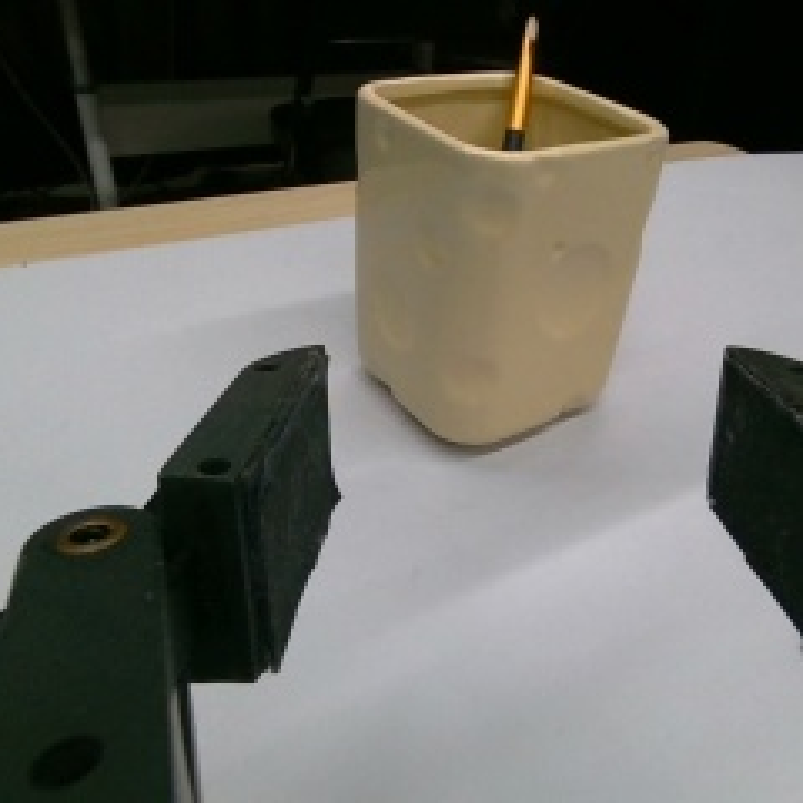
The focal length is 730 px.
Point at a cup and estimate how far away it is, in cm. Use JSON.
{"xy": [496, 229], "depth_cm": 20.6}
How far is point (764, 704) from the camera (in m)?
0.191
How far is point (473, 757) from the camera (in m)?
0.173
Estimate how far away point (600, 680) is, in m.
0.193
